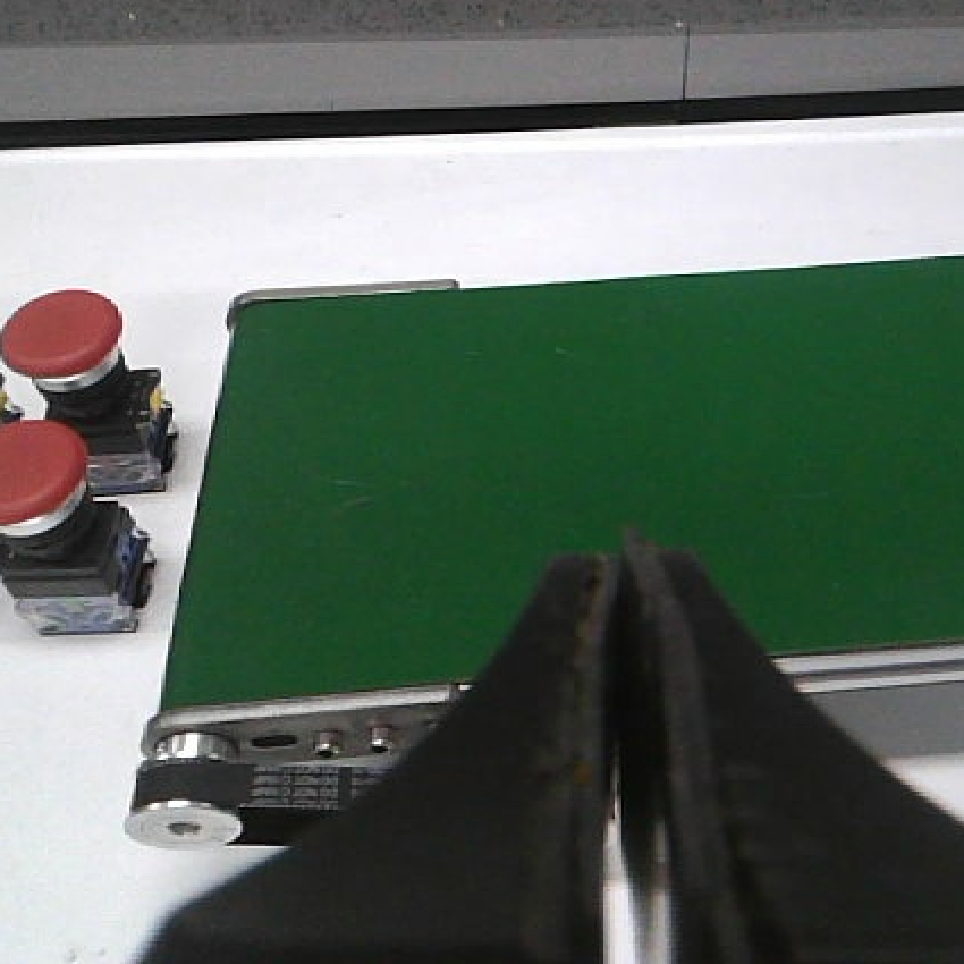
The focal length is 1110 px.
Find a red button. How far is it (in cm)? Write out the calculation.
Position in the image: (62, 334)
Edge pixels: (1, 334), (121, 334)
Apparent size = 121 - 1 = 120 px
True size ≈ 3.8 cm
Distance = focal length · true size / apparent size = 1110 · 3.8 / 120 = 35.1 cm
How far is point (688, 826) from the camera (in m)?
0.07
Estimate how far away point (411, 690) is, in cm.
28.8
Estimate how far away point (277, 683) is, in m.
0.29
